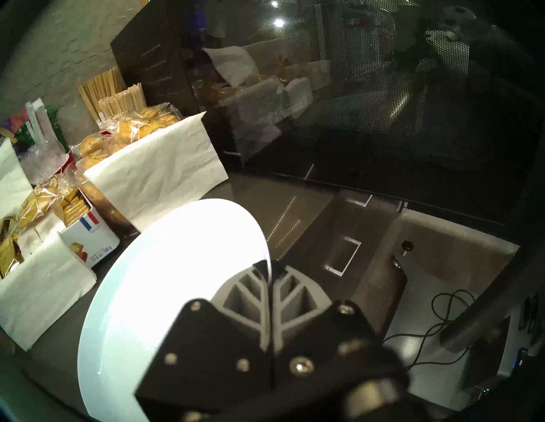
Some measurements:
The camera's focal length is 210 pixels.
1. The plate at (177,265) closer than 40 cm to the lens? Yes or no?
yes
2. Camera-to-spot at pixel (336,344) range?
about 5.9 cm
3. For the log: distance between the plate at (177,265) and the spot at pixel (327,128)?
about 21.7 cm
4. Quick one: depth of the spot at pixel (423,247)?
about 111.4 cm
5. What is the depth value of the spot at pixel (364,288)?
about 100.3 cm
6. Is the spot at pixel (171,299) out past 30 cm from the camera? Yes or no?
no
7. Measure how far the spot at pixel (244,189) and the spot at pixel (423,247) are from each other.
about 124.5 cm
